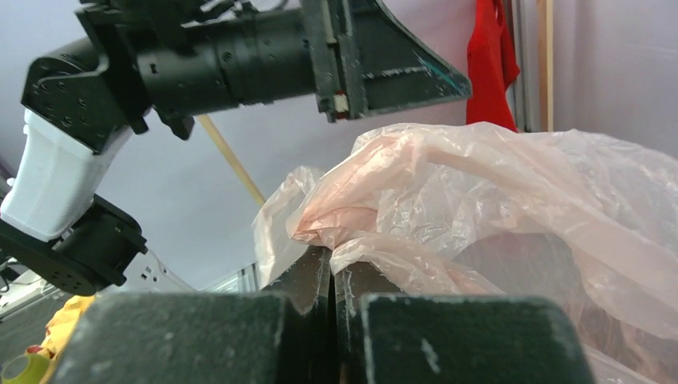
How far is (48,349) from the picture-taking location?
709mm

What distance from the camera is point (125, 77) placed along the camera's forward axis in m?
0.22

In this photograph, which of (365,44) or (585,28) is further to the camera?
(585,28)

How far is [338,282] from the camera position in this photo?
86 millimetres

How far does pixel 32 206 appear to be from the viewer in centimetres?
32.0

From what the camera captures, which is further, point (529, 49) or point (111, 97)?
point (529, 49)

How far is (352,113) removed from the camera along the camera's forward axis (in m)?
0.21

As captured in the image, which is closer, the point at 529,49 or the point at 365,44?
the point at 365,44

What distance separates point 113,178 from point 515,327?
77.0 cm

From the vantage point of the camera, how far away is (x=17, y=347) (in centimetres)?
86.1

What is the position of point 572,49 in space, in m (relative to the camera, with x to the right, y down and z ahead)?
(0.453, -0.277, 0.658)

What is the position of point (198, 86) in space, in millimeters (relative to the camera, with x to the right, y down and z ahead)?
(-87, -67, 215)

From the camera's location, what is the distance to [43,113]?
237 mm

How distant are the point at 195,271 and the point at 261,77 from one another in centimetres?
72.4

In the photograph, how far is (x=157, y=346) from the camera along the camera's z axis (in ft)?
0.10

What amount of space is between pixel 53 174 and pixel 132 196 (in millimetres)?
435

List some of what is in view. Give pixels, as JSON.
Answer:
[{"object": "bag", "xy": [416, 192]}]

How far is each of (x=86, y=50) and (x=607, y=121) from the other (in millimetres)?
810
